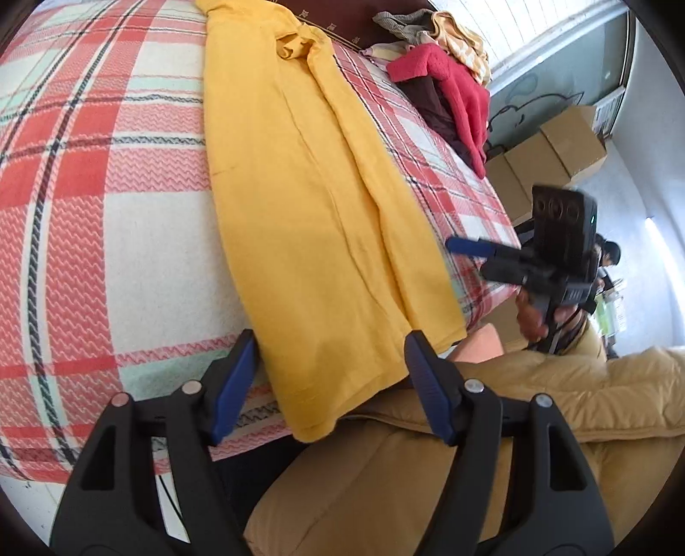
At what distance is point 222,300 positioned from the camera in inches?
4.81

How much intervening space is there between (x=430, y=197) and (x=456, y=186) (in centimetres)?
15.1

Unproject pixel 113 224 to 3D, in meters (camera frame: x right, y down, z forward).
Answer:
(-0.109, -0.024, 0.096)

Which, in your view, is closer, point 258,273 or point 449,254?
point 258,273

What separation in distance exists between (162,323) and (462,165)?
0.65 metres

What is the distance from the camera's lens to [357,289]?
16.6 centimetres

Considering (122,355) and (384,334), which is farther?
(384,334)

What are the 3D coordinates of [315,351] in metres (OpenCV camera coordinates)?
(-0.009, 0.041, 0.131)

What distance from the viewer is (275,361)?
0.12 m

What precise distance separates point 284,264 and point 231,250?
1.16 inches

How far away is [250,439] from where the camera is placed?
10.9 centimetres

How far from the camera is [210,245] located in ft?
0.42

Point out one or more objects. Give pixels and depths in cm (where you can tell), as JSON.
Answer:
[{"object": "plaid bed cover", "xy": [86, 180]}, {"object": "yellow garment", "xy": [308, 205], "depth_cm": 16.9}]

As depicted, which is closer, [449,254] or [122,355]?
[122,355]

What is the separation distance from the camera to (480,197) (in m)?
0.51

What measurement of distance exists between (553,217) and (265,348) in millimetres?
282

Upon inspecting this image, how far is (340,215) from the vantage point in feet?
0.60

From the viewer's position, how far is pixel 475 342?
633 mm
